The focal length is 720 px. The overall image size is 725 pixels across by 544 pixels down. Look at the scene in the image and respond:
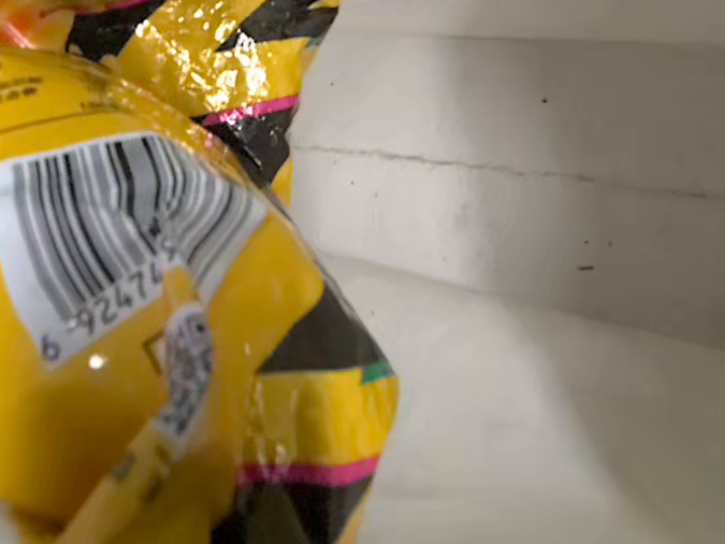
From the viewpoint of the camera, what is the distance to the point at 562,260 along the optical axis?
30.1cm

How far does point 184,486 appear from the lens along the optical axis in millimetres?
75

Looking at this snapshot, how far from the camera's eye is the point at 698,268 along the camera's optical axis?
0.937 ft

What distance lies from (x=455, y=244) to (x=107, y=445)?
253 mm

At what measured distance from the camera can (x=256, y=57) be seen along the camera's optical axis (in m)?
0.115

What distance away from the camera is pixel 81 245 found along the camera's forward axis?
0.240 feet

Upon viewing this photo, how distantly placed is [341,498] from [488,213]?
23.0cm

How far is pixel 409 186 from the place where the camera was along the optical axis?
0.321 metres

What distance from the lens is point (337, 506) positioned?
92mm

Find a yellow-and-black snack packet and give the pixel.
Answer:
(86,283)

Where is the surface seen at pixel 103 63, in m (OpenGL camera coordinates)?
(-0.040, 0.030, -0.104)

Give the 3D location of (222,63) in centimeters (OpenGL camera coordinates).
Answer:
(-2.3, 3.2, -11.3)

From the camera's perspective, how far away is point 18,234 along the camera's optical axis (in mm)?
70
